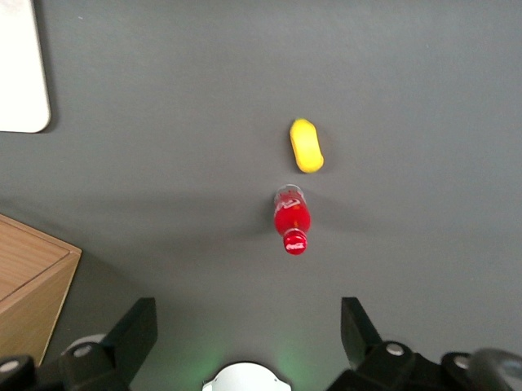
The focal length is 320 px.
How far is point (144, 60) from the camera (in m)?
0.486
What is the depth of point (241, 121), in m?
0.513
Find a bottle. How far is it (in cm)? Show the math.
Position in the image: (292, 221)
Endpoints: (274, 219), (310, 219)
Span in the image = 310 - 274 = 36 px
Physical span ≈ 4.9 cm
Distance = focal length × physical span / span in the image = 320 × 4.9 / 36 = 43.6 cm
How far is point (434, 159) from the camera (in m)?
0.528
